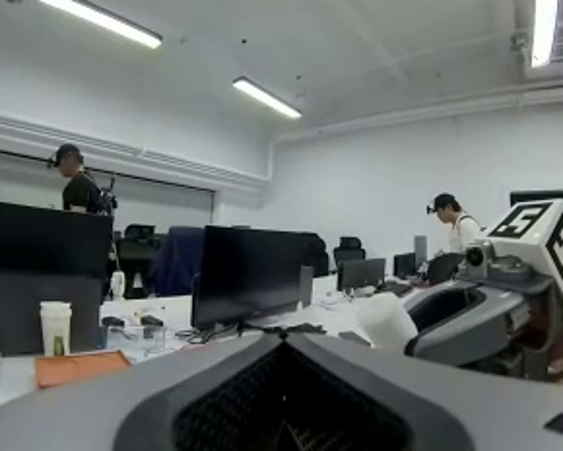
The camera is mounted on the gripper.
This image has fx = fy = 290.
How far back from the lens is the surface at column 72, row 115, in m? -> 2.991 m
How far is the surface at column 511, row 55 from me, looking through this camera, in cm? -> 278.3 cm
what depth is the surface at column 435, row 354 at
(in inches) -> 7.2 in
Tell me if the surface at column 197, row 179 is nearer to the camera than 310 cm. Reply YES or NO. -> NO
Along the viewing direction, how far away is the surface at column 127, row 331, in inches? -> 40.8 in
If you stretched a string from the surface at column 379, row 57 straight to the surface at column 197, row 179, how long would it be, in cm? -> 312.1 cm
